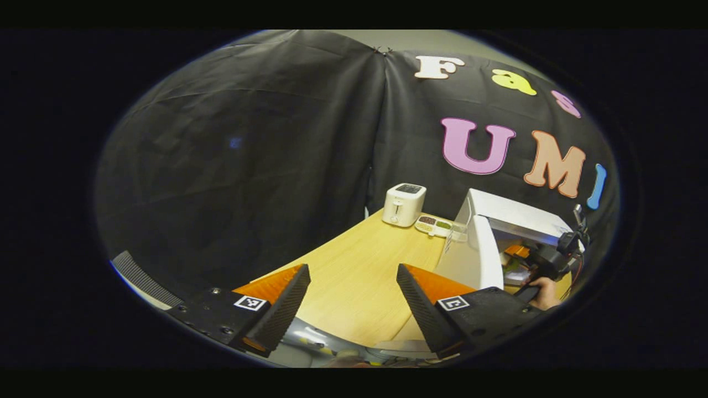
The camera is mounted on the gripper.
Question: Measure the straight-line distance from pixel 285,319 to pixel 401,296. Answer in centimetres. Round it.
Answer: around 32 centimetres

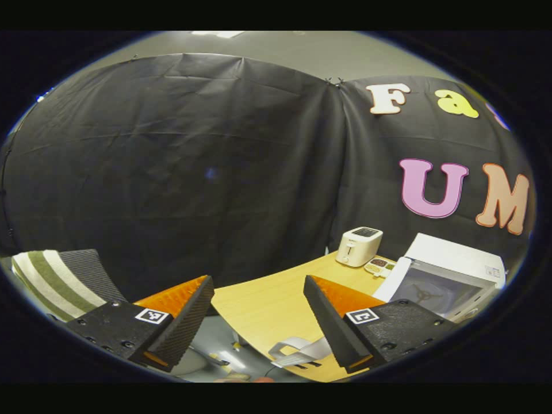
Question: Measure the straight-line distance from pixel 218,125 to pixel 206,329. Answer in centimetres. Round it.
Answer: around 103 centimetres

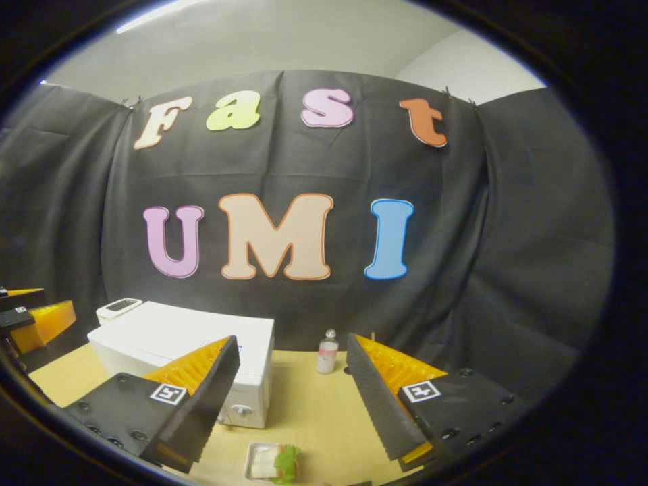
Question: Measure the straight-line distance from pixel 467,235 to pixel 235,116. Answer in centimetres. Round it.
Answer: around 99 centimetres

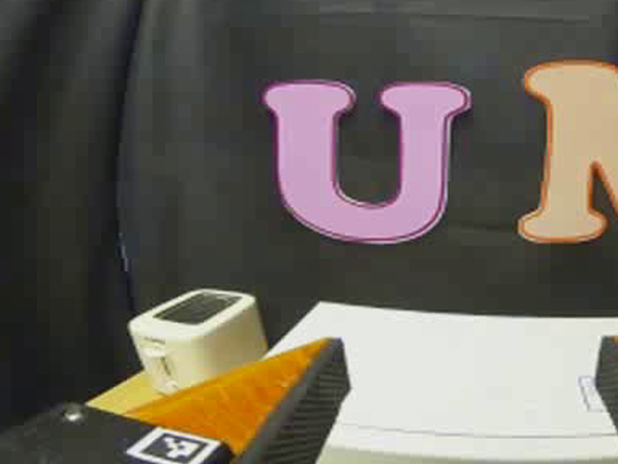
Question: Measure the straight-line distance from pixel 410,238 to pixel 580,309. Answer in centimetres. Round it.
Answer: around 27 centimetres

